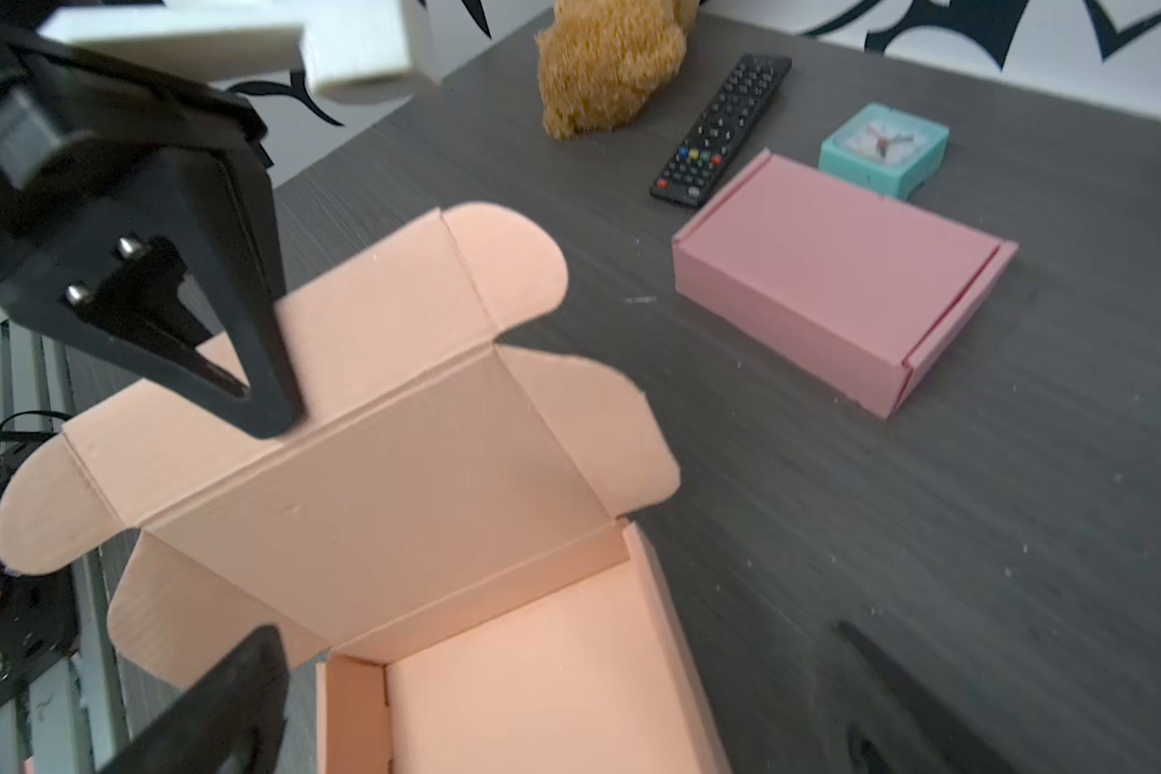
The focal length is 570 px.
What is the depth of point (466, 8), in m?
0.737
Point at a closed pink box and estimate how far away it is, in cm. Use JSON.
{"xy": [831, 274], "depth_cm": 31.8}
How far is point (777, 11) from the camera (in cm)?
59.6
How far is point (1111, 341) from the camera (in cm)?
29.9
